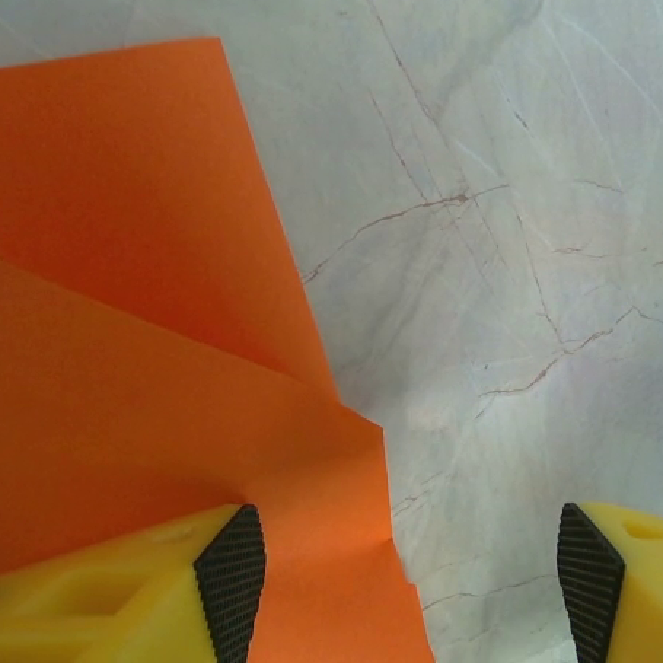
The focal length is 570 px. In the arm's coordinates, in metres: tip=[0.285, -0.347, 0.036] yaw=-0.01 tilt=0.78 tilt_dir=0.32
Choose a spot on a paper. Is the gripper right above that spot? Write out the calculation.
Paper: at (140, 379)
Spot straight below the gripper: (349, 496)
Gap right in the image ≈ -0.033 m
Gap up in the image ≈ 0.030 m
Image right, in the arm's axes = (cos(yaw), sin(yaw)) = (cos(-0.01), sin(-0.01)) = (1.000, -0.010)
Image up, in the arm's axes = (-sin(yaw), cos(yaw)) = (0.010, 1.000)
Move = gap right * image right + gap up * image up = -0.033 * (1.000, -0.010) + 0.030 * (0.010, 1.000) = (-0.033, 0.030) m
Target = tip + move = (0.285, -0.347) + (-0.033, 0.030) = (0.252, -0.317) m
Length of the move = sqrt((-0.033)^2 + 0.030^2) = 0.045 m
Lined up (within 0.02 m)? 0.045 >= 0.02, so no
